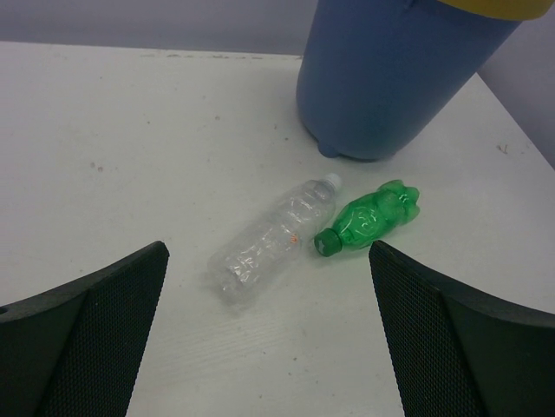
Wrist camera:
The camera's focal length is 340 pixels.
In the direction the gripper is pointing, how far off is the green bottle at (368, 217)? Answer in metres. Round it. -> 0.19 m
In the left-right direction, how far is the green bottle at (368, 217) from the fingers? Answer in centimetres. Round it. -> Right 11 cm
